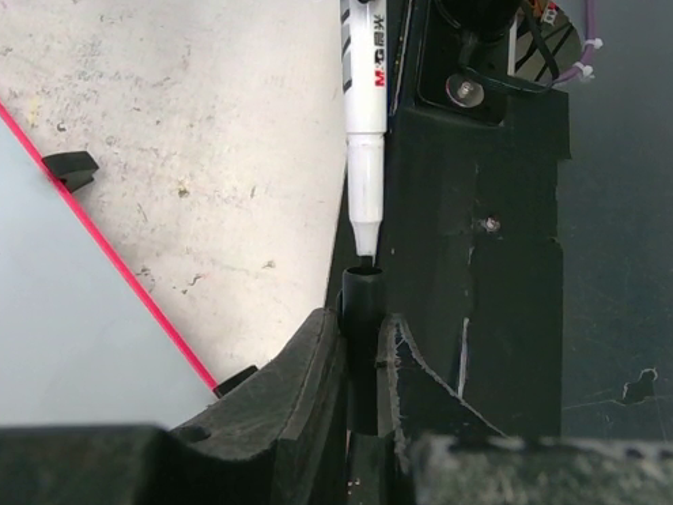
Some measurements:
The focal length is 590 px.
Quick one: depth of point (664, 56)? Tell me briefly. 50.3 centimetres from the camera.
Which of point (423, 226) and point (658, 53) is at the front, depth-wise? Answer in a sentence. It's point (423, 226).
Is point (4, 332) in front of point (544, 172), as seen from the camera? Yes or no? yes
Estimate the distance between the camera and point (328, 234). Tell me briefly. About 38.0 centimetres from the camera.
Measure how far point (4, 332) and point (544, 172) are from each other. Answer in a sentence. They're about 35.5 centimetres apart.
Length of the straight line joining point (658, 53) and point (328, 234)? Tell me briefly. Roughly 35.9 centimetres in a straight line.
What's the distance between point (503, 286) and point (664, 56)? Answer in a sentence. They're about 29.1 centimetres apart.
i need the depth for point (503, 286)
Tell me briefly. Maybe 39.1 centimetres.
